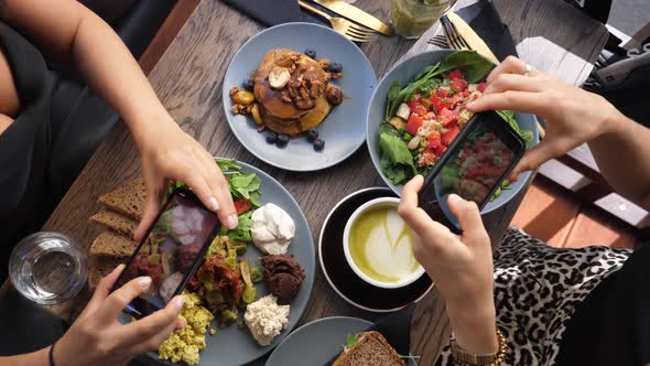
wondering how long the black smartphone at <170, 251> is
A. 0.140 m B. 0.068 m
A
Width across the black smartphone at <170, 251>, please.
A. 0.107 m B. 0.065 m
B
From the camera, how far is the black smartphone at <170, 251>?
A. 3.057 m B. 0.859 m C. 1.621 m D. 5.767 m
B
